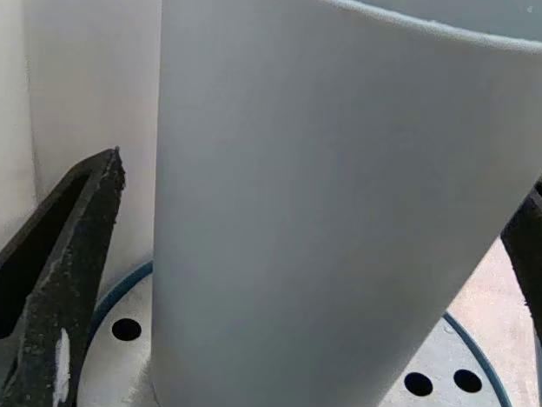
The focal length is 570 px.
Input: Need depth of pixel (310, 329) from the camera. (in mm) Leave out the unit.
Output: 118
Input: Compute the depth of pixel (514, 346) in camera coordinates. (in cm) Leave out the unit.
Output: 27
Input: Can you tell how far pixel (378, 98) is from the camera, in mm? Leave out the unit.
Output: 81
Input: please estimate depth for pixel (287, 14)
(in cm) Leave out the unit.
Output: 8
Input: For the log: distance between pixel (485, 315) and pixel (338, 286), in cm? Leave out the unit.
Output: 20
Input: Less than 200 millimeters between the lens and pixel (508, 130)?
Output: Yes.
